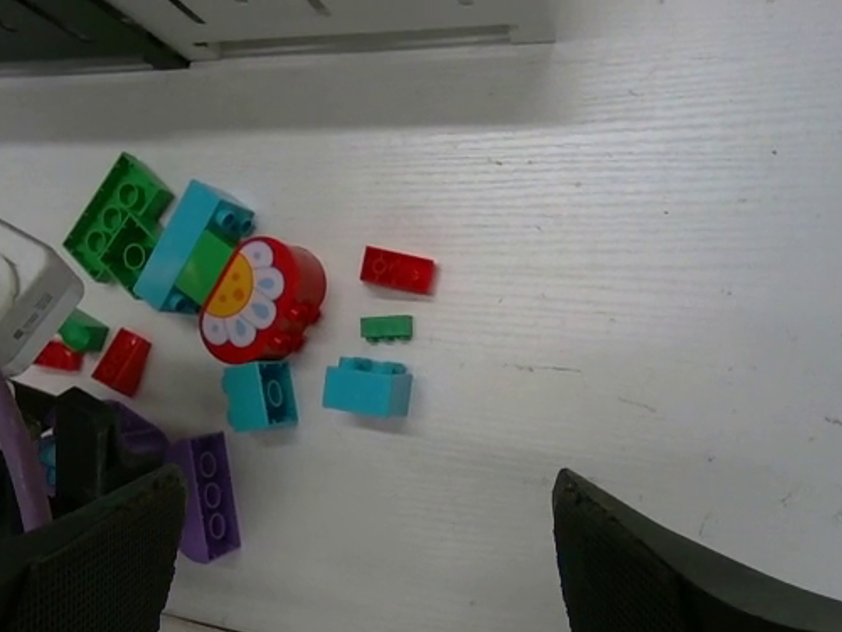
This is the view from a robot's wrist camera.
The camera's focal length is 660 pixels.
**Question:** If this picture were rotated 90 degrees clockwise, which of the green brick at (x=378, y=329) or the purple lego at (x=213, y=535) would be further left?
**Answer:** the purple lego

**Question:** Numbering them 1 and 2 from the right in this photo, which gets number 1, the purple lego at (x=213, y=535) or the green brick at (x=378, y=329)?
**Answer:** the green brick

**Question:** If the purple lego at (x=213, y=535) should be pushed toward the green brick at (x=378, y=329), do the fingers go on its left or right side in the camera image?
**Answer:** left

